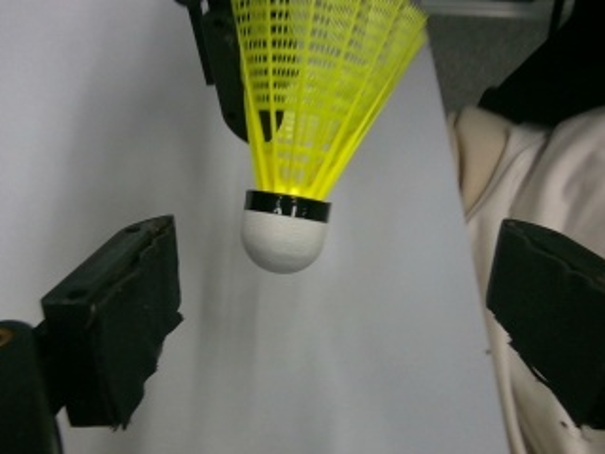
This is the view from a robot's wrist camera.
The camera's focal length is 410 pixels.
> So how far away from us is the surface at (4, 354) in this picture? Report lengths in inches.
2.3 inches.
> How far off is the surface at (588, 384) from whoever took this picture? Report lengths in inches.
2.8 inches.
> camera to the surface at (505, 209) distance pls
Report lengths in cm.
27.3 centimetres.
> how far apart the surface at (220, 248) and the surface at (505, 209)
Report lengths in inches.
7.4 inches.
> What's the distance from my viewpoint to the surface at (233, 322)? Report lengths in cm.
20.6 centimetres.
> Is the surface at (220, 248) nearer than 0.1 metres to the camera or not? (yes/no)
No.
